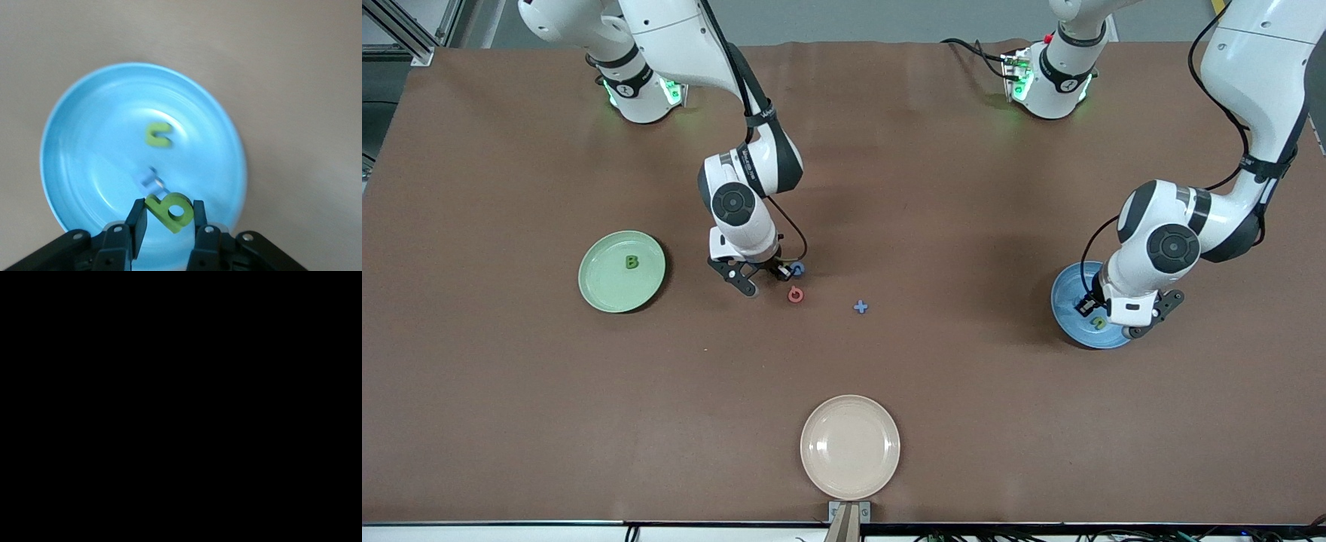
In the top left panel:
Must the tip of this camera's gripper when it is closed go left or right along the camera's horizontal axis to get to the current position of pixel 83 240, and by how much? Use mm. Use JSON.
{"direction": "left", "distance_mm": 38}

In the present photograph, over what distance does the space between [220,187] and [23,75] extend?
0.820ft

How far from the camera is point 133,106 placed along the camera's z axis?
22.0 centimetres

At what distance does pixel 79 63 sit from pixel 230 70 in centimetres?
15.9

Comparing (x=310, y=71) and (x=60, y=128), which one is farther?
(x=60, y=128)

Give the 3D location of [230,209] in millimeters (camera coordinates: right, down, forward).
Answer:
(43, 65, 199)

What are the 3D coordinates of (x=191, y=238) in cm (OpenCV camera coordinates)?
(0.8, 9.8, 21.2)

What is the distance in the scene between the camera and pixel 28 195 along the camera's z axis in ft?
0.855

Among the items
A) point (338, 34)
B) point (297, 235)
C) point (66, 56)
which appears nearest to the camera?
point (338, 34)

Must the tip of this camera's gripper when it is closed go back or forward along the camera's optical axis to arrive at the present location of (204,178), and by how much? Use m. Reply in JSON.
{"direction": "forward", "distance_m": 0.048}

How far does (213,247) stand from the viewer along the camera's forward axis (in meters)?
0.098

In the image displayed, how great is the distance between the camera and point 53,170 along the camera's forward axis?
22.9 centimetres

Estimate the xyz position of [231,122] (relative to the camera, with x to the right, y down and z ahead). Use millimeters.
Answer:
(47, -15, 212)

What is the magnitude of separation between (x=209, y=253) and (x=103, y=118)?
0.178 m

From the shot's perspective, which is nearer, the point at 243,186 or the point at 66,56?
the point at 243,186

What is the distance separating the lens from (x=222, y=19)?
0.205 metres

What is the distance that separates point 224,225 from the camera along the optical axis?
19.5 cm

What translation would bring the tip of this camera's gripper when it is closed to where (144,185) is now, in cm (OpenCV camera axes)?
(-2.9, -1.4, 5.9)

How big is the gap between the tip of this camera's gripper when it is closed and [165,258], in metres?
0.075

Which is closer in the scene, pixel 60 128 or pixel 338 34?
pixel 338 34

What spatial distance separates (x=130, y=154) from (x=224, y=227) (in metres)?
0.115

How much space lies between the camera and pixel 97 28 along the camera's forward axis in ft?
0.744

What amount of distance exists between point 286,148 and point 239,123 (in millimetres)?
49

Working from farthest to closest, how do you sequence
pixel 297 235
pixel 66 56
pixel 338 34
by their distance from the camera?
pixel 66 56, pixel 297 235, pixel 338 34

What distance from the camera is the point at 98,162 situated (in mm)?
233

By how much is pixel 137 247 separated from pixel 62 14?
0.245 metres

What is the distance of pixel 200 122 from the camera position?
20.6 cm
